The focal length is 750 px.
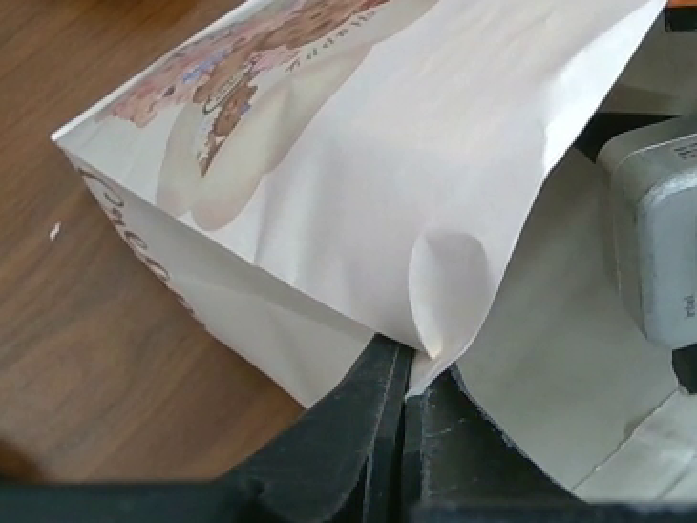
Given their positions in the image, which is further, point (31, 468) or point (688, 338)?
point (31, 468)

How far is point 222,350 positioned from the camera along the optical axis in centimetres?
37.7

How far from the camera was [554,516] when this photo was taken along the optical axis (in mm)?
33

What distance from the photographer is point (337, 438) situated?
0.092 meters

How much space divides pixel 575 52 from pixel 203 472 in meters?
0.306

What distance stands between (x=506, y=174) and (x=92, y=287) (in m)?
0.302

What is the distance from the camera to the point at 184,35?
396 mm

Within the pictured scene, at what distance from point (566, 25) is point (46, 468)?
32.4cm

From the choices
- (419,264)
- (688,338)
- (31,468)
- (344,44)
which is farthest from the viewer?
(31,468)

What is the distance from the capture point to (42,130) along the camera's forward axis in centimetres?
38.1

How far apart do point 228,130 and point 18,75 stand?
0.245m

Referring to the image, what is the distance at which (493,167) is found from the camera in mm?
111

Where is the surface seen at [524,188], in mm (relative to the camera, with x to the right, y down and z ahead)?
(26, -11, 106)

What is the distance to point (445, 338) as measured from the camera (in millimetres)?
115

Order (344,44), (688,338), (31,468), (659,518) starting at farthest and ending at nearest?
(31,468)
(344,44)
(688,338)
(659,518)

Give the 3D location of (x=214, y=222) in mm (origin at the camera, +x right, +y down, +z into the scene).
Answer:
(-30, -9, 175)

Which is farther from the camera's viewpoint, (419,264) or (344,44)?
(344,44)

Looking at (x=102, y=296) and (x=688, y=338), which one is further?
(x=102, y=296)

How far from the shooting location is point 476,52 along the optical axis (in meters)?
0.130

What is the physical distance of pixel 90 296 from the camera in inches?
14.68

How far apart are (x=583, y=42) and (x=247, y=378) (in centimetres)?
29.2

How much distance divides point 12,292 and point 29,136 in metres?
0.076

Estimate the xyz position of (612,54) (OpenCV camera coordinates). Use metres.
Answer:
(0.041, -0.032, 0.110)
